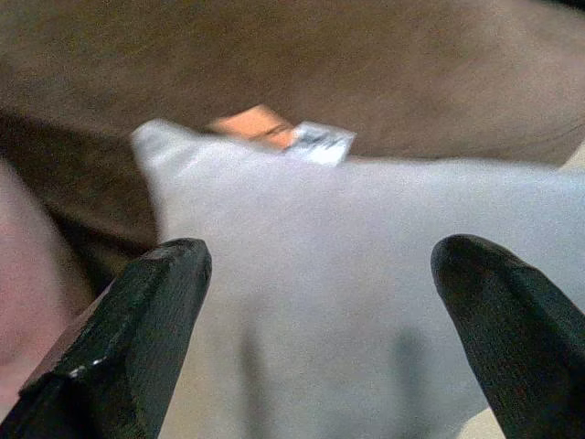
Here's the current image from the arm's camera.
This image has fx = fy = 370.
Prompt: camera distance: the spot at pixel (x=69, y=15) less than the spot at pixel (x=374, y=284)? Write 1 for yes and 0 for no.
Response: 0

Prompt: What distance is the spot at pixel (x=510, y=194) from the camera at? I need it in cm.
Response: 20.3 centimetres.

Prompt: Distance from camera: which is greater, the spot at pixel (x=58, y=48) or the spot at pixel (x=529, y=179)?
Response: The spot at pixel (x=58, y=48).

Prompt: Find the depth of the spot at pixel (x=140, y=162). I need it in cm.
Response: 27.0 centimetres.

